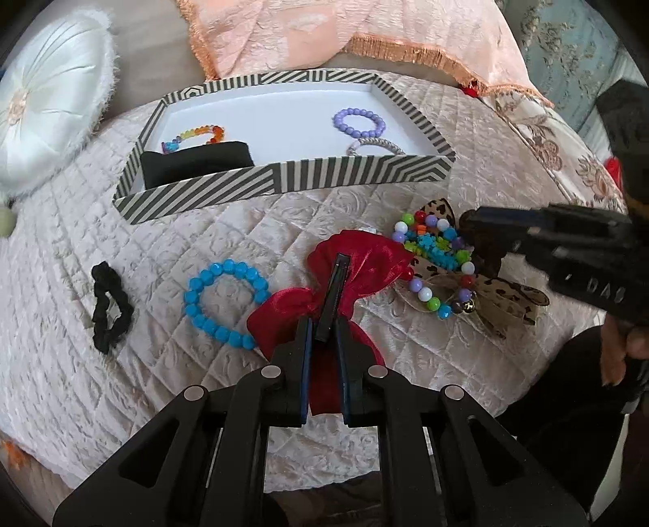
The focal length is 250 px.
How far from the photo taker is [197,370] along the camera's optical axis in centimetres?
13.7

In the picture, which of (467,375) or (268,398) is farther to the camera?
(467,375)

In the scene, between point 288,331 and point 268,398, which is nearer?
point 268,398

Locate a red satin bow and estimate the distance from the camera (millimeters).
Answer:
(357, 260), 147 millimeters

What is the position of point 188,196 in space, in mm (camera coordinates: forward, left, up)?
(181, 110, 57)

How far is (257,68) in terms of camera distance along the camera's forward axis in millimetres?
353

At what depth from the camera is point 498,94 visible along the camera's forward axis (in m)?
0.43

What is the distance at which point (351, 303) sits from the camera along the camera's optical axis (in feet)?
0.46

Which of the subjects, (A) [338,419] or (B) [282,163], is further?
(B) [282,163]

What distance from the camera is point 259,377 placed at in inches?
2.98

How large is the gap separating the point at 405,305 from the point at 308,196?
0.395ft

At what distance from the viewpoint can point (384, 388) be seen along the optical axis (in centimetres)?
7.1

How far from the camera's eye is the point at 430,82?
0.43 m

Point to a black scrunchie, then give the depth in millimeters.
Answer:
(108, 306), 130 millimeters

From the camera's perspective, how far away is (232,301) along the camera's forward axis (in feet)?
0.52

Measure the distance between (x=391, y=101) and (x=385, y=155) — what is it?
0.18 metres

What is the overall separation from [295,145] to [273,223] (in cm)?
10.5

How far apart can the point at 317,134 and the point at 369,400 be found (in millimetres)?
266

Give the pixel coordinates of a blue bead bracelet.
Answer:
(225, 298)

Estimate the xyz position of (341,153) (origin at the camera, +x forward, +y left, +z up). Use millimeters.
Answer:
(242, -21, 118)
